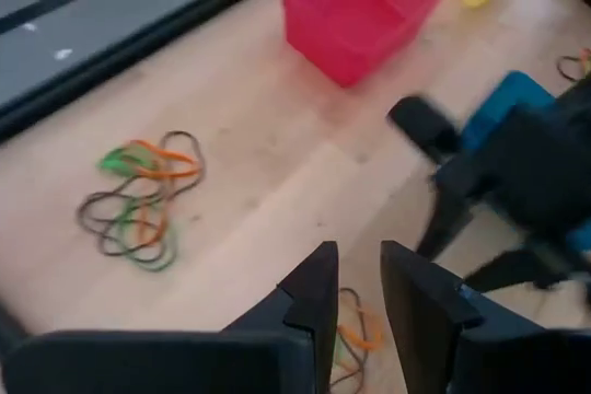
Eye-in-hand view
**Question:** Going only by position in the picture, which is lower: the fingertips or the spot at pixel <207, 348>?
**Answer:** the spot at pixel <207, 348>

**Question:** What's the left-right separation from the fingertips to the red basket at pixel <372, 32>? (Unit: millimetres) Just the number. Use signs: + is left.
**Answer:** -50

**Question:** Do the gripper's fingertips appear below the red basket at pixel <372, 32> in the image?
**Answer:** yes

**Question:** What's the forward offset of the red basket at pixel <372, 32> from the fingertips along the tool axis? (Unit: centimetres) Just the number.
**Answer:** 41.6

